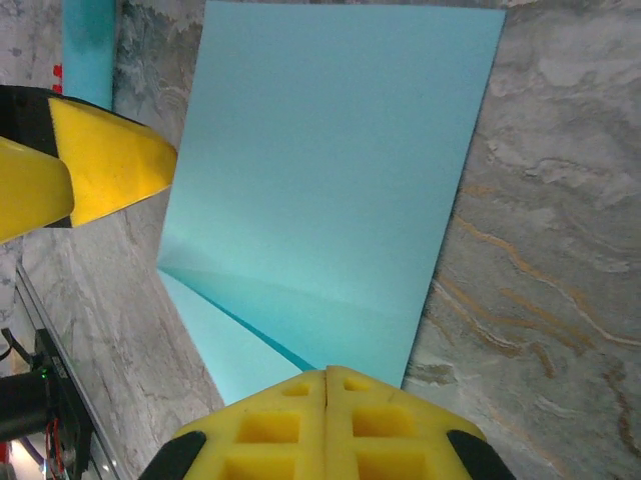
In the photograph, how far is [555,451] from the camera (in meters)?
0.091

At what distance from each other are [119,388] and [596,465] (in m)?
0.307

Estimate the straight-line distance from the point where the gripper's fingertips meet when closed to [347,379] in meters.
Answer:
0.012

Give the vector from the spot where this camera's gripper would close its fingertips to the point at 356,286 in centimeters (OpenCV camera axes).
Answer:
(1.0, -2.0, 3.5)

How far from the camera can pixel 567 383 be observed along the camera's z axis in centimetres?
9.0

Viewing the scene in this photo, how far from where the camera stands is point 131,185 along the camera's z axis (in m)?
0.173

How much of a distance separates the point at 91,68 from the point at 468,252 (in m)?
0.296

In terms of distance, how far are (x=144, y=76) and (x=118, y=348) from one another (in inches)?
7.86

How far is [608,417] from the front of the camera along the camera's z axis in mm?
84

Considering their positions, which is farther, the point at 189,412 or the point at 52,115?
the point at 189,412

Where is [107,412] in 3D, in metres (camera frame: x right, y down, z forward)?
(-0.175, 0.141, 0.317)

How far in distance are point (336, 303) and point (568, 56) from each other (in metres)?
0.093

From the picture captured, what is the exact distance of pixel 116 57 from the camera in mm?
296

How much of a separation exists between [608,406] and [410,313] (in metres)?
0.051

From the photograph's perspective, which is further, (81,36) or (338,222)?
(81,36)

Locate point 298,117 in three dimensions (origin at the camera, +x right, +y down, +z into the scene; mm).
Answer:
(-8, -45, 143)

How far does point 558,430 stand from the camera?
9.1cm

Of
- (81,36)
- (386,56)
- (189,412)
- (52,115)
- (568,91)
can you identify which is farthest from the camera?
(81,36)

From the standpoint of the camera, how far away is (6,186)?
94mm

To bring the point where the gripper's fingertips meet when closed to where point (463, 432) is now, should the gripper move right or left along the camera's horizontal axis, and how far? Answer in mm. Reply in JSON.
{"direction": "right", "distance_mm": 22}

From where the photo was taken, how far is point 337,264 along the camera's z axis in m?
0.132

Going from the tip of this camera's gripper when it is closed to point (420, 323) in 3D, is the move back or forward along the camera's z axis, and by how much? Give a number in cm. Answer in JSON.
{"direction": "forward", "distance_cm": 2.3}

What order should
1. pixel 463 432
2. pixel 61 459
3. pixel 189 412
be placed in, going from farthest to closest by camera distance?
pixel 61 459 → pixel 189 412 → pixel 463 432

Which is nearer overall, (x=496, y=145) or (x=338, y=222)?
(x=496, y=145)

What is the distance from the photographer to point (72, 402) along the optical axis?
0.367 metres

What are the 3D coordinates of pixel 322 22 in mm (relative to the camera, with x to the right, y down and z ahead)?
(0, -79, 140)
